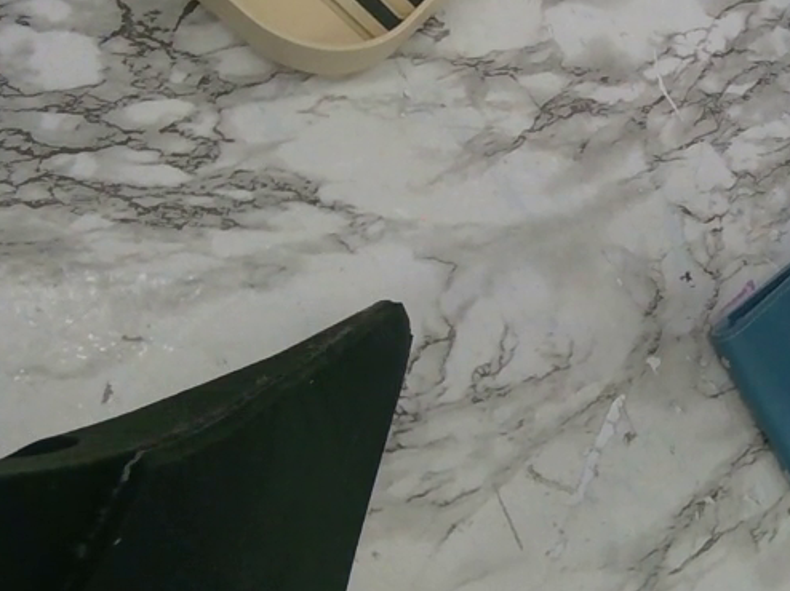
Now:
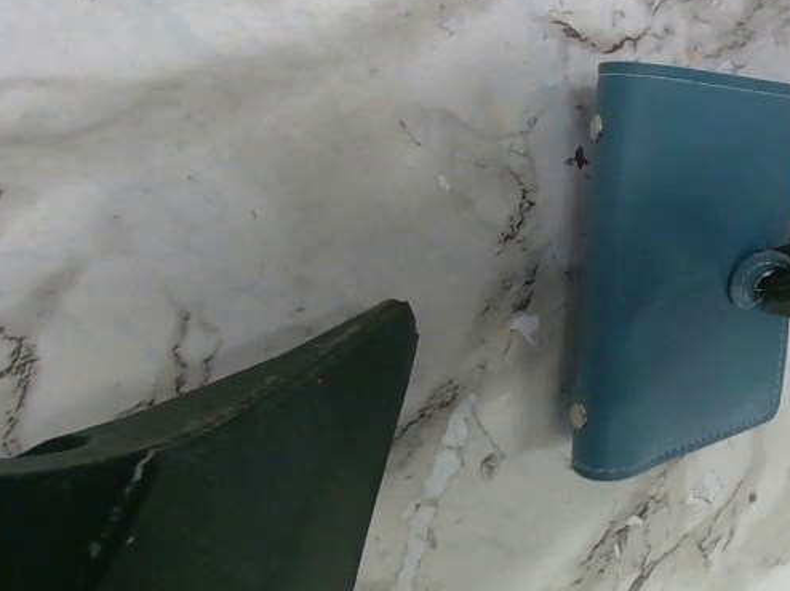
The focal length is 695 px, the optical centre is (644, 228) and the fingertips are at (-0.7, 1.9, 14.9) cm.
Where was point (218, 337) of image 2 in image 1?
[517, 340]
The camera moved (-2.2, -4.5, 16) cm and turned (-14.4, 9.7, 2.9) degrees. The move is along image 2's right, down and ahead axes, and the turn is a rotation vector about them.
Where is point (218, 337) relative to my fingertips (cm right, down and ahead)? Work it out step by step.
In image 1: (517, 340)
Lens distortion: small
Without the rotation = (517, 340) rotated by (14.4, -9.7, -2.9) degrees = (393, 175)
Disparity in x = 393 − 218 = 175 px
Pixels from centre = 393 − 644 = -251 px
Depth = (focal length × move right − pixels from centre × move ahead) / disparity = (695 × (-2.2) − (-251) × 16) / 175 = (-1529 − (-4016)) / 175 = 2487 / 175 = 14.2 cm
Right of the camera = (x − centre x) × depth / focal length = (218 − 644) × 14.2 / 695 = -8.7 cm
Down from the camera = (y − centre y) × depth / focal length = (337 − 228) × 14.2 / 695 = 2.2 cm
From the fingertips = (right, down, depth) − fingertips = (-8.7, 2.2, 14.2) − (-0.7, 1.9, 14.9) = (-8.0, 0.3, -0.7) cm
If I closed now, would that point be between the fingertips? no
